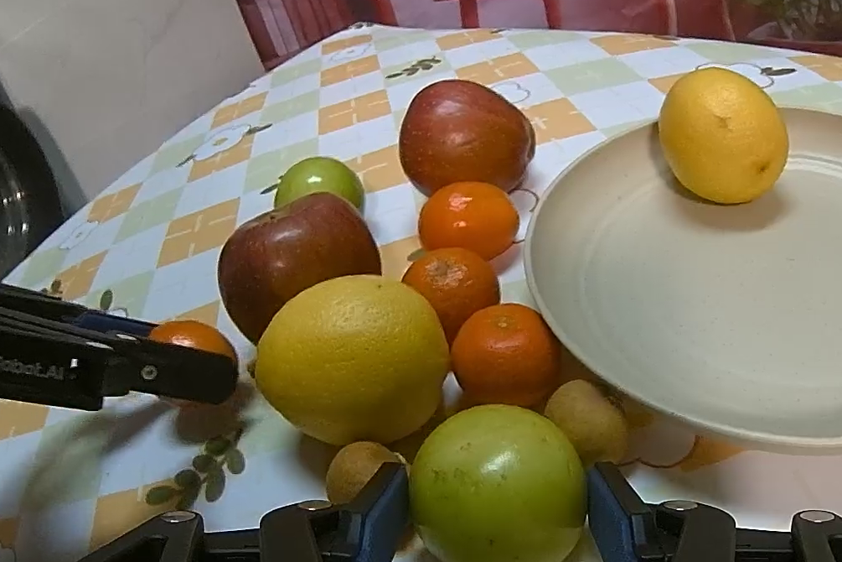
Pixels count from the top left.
When the dark red apple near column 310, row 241 is moved to the lemon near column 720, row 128, does it go right or left in the photo? Right
What is the camera-frame offset (left/right, up/down, forward/back) of the lemon near column 720, row 128 relative to the yellow fruit near column 352, row 359? Give it in millimeters. 131mm right / 89mm up / 50mm forward
Is the yellow fruit near column 352, row 359 narrow enough to fit between the fingers when they open to 30mm? Return a boolean. False
Up or down in the image: which way must the dark red apple move to reach the yellow fruit near column 352, row 359? Down
